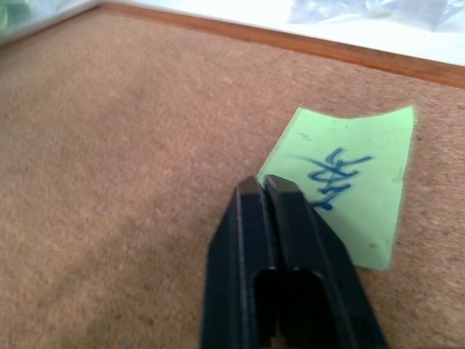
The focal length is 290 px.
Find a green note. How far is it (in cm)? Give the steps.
Location: (348, 185)
Opposite edges: (262, 165), (403, 189)
Size in pixels = sqrt((403 - 262)^2 + (189 - 165)^2) = 143 px
Real size: about 5.0 cm
Distance = focal length * real size / size in pixels = 290 * 5.0 / 143 = 10.1 cm
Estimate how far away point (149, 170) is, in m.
0.115
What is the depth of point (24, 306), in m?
0.086
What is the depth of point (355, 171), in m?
0.106
